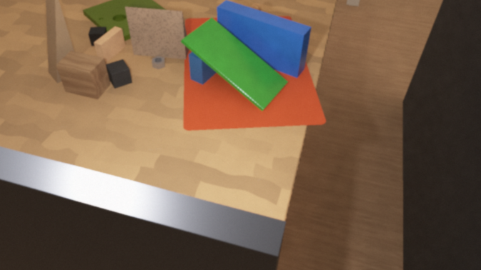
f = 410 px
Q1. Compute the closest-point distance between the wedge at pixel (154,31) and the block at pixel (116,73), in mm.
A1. 63 millimetres.

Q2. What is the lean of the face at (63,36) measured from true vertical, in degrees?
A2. 0 deg.

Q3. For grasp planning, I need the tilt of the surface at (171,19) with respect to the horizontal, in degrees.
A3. 90 deg.

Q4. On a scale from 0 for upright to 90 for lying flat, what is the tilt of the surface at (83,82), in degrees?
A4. 0 deg.

